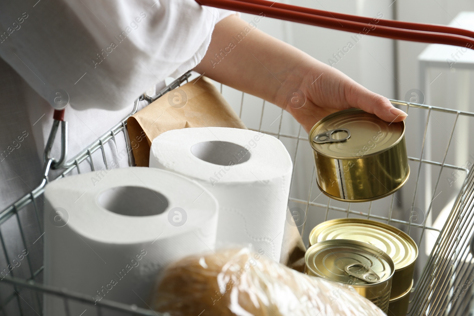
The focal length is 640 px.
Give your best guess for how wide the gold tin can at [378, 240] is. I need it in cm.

9.3 centimetres

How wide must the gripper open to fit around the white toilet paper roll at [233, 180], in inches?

4.4 inches

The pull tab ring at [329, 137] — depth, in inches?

21.3 inches

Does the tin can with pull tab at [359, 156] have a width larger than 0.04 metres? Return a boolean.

true

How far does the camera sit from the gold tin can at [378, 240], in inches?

23.9 inches

